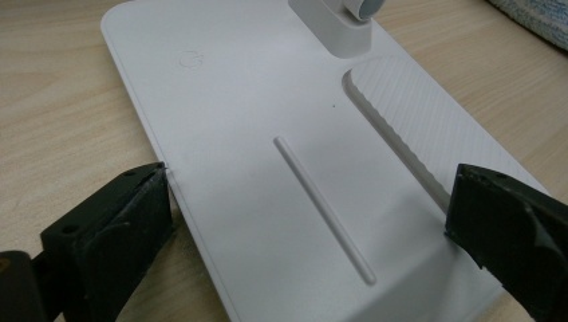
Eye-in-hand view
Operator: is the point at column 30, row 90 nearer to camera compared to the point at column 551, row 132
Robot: Yes.
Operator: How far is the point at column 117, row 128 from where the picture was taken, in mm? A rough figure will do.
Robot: 113 mm.
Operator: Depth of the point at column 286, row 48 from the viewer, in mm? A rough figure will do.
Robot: 137 mm.
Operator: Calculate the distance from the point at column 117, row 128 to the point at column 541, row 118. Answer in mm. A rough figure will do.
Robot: 220 mm.
